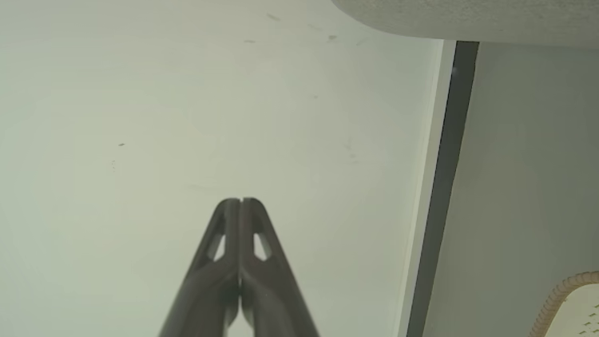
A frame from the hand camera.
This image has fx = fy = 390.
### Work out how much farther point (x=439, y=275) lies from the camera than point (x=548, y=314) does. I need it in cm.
approx. 41.5 centimetres

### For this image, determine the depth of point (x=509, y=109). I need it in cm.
approx. 61.9 centimetres

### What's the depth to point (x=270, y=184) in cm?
approx. 67.3 centimetres

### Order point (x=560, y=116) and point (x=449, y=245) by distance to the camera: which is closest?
point (x=560, y=116)

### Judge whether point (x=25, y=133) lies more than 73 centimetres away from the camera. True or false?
false

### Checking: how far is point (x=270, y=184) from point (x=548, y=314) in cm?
approx. 42.9 centimetres

